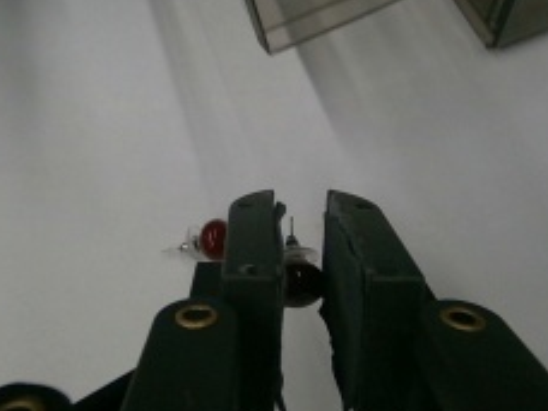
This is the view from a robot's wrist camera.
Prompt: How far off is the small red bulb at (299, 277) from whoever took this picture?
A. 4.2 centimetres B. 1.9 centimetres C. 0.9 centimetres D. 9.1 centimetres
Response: D. 9.1 centimetres

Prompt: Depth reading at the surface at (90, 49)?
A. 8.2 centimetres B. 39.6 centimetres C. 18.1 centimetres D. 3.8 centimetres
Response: C. 18.1 centimetres

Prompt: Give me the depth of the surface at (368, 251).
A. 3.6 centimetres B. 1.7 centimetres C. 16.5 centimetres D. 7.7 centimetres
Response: D. 7.7 centimetres

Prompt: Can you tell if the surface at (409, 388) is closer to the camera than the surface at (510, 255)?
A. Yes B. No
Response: A. Yes

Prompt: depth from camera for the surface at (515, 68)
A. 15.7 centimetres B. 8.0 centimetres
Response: A. 15.7 centimetres

